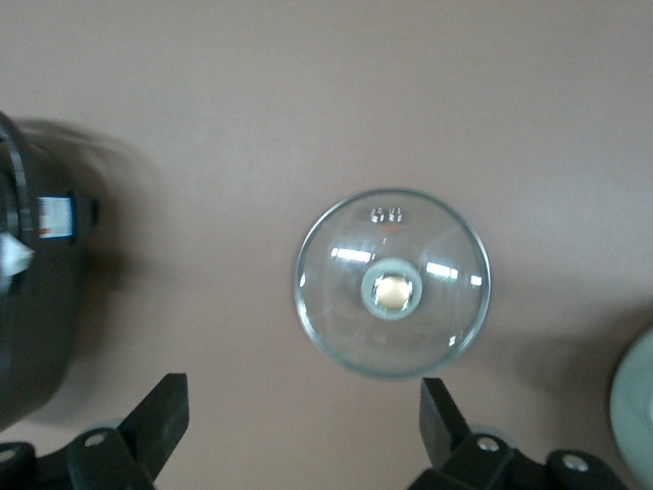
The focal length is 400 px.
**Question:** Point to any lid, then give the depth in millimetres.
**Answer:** x=338, y=316, 509 mm

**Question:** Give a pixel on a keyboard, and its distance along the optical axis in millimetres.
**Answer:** not in view

